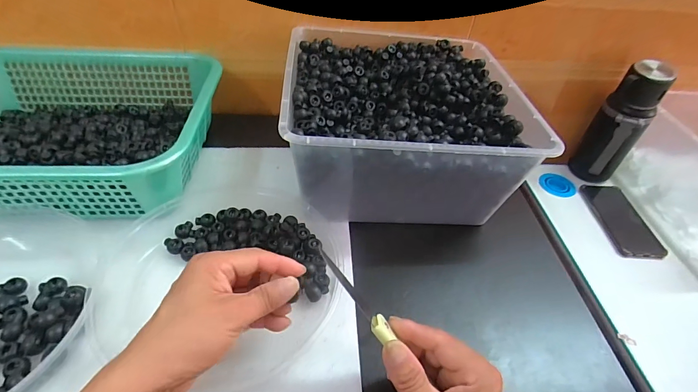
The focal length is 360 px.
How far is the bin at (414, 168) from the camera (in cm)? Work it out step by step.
Edge pixels: (280, 136), (559, 137)
True span ≈ 38.8 cm
Span in the image = √((559 - 280)² + (137 - 136)²) = 279 px
Depth = focal length · true span / span in the image = 360 · 38.8 / 279 = 50.1 cm
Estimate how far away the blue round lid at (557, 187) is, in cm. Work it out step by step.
Edge pixels: (538, 178), (576, 192)
True span ≈ 7.8 cm
Span in the image = √((576 - 538)² + (192 - 178)²) = 40 px
Depth = focal length · true span / span in the image = 360 · 7.8 / 40 = 70.2 cm
